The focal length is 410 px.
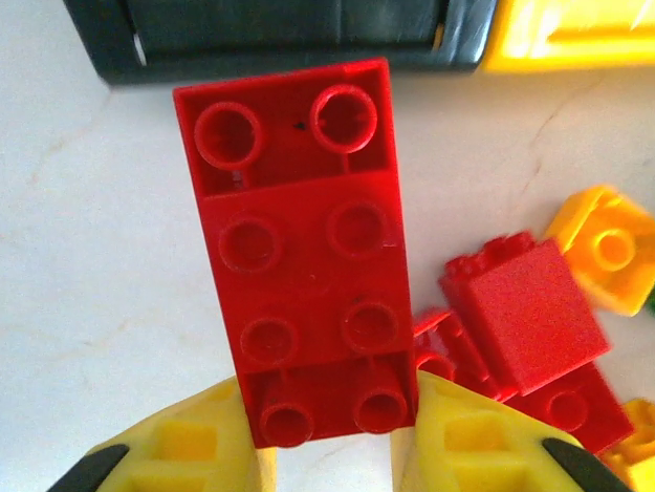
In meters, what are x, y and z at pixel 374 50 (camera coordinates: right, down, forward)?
(0.014, -0.059, 0.125)

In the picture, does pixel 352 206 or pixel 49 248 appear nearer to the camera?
pixel 352 206

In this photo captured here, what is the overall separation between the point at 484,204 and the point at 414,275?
0.038m

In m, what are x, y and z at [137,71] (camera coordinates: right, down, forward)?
(-0.057, -0.053, 0.123)

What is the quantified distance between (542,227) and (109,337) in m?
0.167

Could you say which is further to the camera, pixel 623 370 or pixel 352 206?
pixel 623 370

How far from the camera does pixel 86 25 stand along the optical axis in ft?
0.373

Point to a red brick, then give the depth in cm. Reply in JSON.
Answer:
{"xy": [301, 246], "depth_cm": 6.6}

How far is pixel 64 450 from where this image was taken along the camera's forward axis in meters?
0.147

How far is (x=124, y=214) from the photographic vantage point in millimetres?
153

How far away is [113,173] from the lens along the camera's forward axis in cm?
15.4

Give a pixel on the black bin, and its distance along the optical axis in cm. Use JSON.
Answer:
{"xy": [285, 36], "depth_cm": 12.2}

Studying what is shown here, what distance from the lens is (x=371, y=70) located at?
0.199ft

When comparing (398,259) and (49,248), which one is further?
(49,248)

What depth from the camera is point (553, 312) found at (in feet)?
0.404

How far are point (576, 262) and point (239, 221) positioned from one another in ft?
0.398

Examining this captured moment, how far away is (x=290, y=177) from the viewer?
2.58 inches

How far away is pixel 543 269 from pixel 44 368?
17.4 cm

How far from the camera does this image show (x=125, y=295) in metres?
0.151
